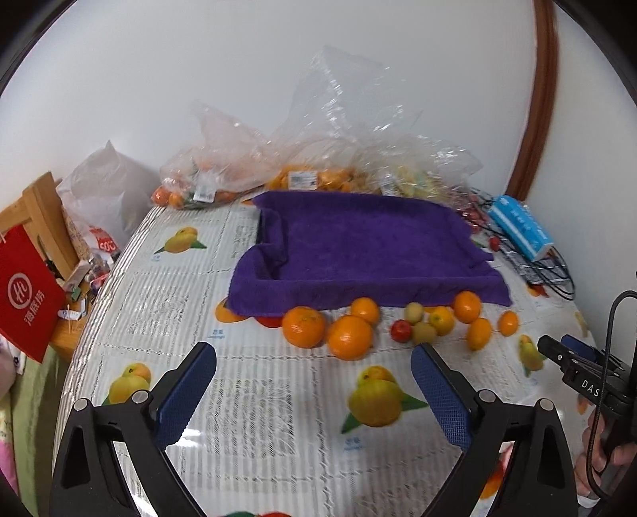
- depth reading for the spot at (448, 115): 0.432 meters
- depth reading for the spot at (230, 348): 0.228 meters
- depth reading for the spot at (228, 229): 0.362 meters
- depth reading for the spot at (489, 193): 0.581 meters
